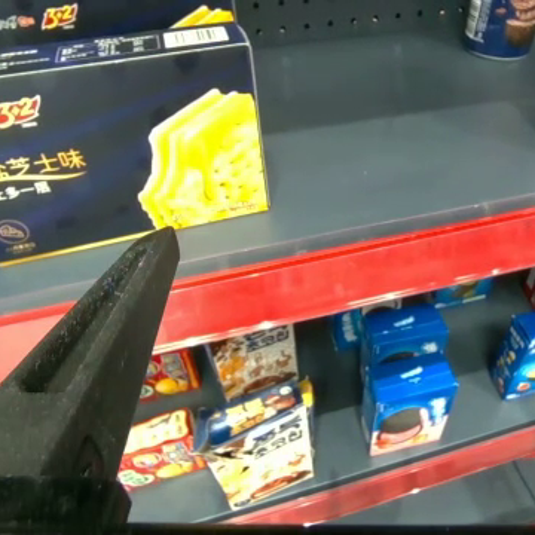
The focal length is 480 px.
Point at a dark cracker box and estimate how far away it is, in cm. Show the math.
Pixel: (78, 141)
Edge pixels: (62, 43), (85, 247)
Apparent size = √((85 − 62)² + (247 − 43)²) = 205 px
True size ≈ 10.6 cm
Depth = focal length × true size / apparent size = 480 × 10.6 / 205 = 24.8 cm
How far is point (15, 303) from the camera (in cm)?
25.2
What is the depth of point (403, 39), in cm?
48.1
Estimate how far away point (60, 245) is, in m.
0.27
